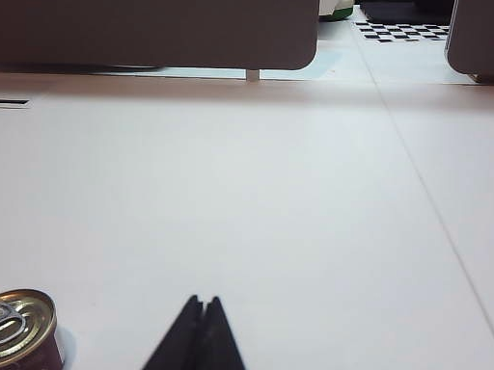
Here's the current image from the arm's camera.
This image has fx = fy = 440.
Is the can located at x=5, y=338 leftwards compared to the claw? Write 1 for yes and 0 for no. 1
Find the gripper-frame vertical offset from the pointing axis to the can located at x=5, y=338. down: 0.133 m
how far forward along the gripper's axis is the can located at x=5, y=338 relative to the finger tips approx. 0.084 m
